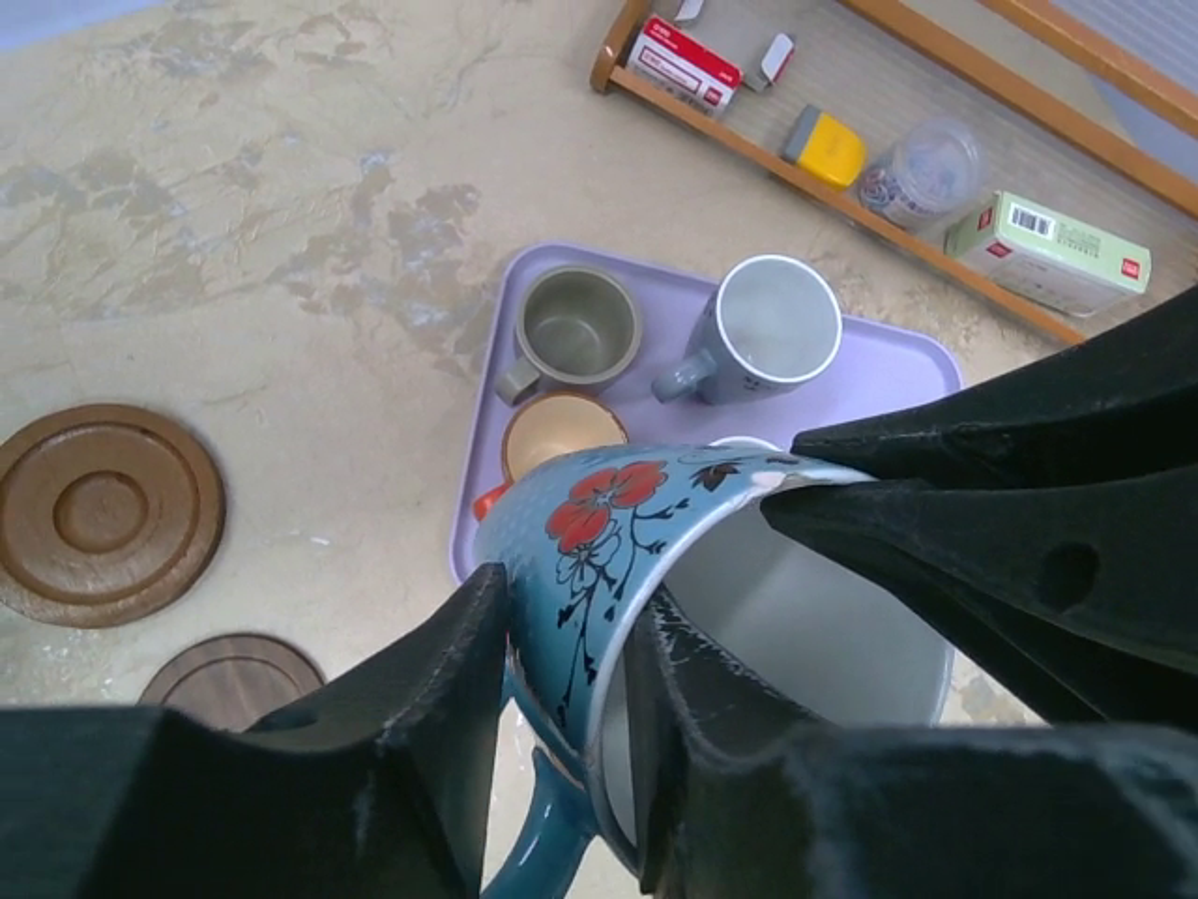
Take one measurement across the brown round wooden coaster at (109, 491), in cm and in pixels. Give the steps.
Actual span ≈ 10.8 cm
Edge pixels: (112, 405), (112, 624)
Span in the image = 624 - 405 = 219 px
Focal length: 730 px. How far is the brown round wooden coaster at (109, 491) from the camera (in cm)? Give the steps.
Distance = focal length * actual span / span in the image = 730 * 10.8 / 219 = 36.0 cm
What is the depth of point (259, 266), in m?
0.404
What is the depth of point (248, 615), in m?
0.366
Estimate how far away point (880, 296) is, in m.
0.495
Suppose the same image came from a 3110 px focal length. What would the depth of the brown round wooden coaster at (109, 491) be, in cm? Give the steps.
Distance = focal length * actual span / span in the image = 3110 * 10.8 / 219 = 153.4 cm
